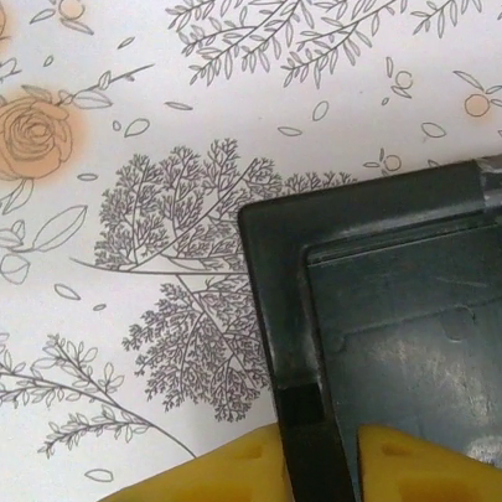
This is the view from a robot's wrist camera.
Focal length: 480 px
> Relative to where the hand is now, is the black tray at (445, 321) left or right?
right
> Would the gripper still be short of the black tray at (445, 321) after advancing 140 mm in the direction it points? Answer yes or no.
No.
